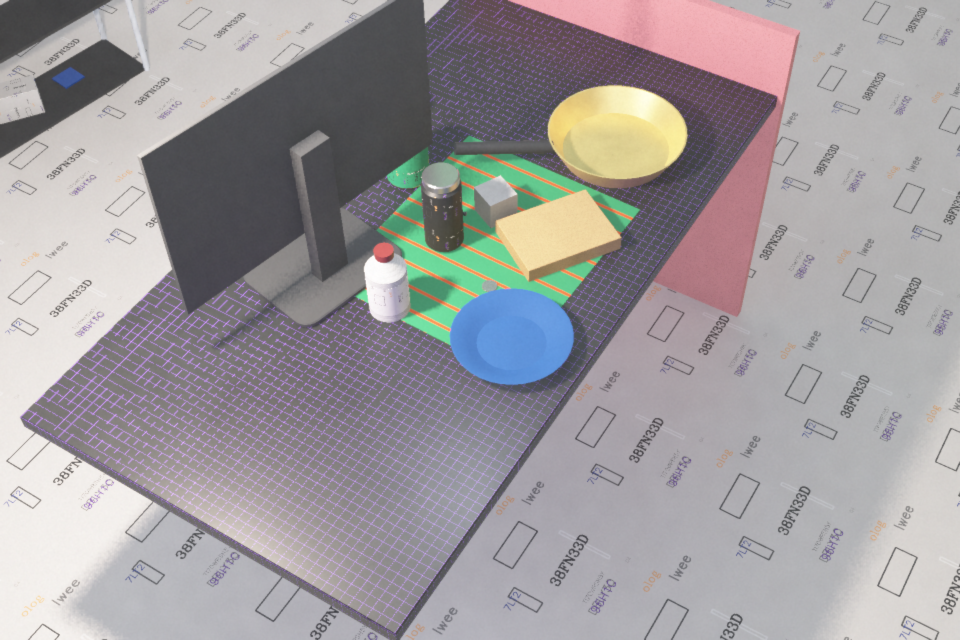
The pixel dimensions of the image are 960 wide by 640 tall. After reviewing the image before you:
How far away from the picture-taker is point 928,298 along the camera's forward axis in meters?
2.80

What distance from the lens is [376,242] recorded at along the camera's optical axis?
2078mm

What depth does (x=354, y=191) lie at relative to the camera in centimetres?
200.3

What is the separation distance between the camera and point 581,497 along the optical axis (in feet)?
8.18

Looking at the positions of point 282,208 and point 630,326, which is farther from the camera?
point 630,326

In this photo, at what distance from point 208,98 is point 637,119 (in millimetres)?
1432

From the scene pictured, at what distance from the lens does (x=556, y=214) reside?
2.09m

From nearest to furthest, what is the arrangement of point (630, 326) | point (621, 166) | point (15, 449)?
1. point (621, 166)
2. point (15, 449)
3. point (630, 326)

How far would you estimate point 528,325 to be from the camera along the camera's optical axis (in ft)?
6.45

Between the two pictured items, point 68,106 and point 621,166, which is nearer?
point 621,166

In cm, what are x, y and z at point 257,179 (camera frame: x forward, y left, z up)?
(181.6, 31.8, 20.1)

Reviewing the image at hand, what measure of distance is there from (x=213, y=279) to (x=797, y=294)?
1.45m

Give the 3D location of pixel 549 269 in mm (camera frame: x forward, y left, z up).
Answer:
(2029, -111, 81)

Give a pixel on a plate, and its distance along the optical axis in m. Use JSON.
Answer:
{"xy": [511, 336], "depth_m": 1.953}

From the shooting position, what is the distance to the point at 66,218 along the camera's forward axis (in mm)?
3017

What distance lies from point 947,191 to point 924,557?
101.3 cm

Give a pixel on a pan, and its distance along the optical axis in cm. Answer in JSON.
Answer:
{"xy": [605, 136], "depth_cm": 224.2}

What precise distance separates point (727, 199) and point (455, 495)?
1.06 meters

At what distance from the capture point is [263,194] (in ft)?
6.05
